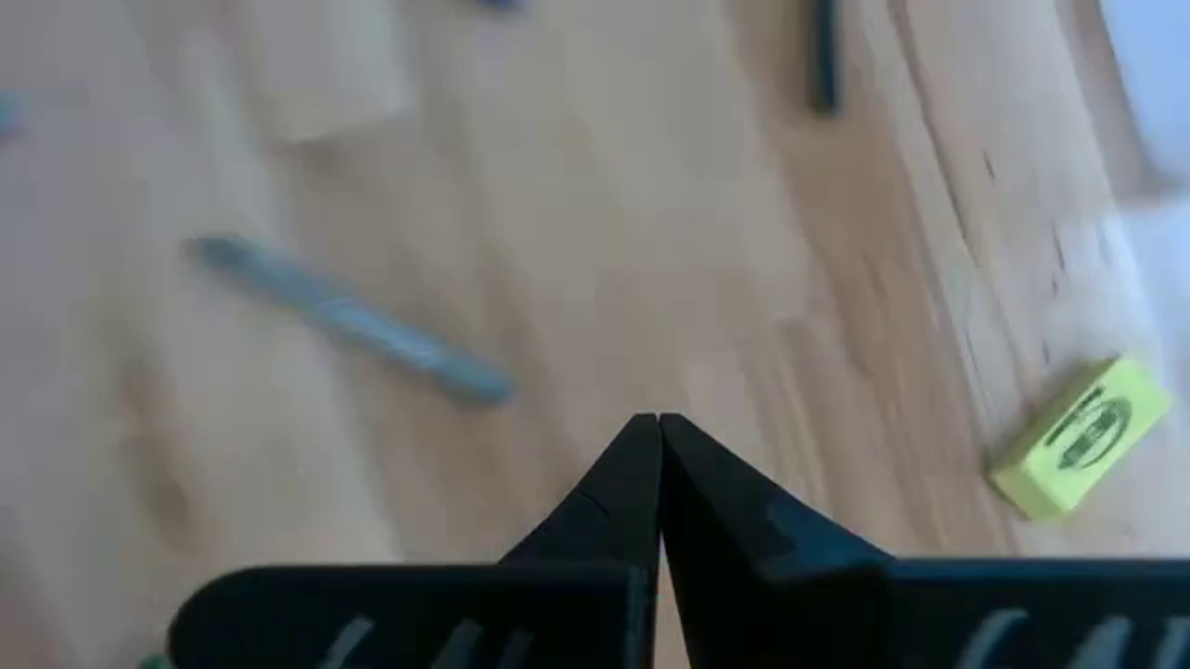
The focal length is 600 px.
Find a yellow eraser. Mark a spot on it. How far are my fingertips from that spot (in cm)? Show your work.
Where the fingertips would meet: pixel (665, 437), depth: about 10.9 cm
Yellow eraser: pixel (1083, 437), depth: about 16.5 cm
Forward = object depth - fingertip depth = 16.5 - 10.9 = 5.6 cm
Right of the fingertips: about 12.1 cm
Down from the fingertips: about 1.0 cm
Total distance = sqrt(forward^2 + right^2 + down^2) = sqrt(5.6^2 + 12.1^2 + 1.0^2) = 13.4 cm
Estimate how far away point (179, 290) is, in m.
0.155
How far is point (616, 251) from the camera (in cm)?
16.1
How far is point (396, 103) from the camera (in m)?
0.158
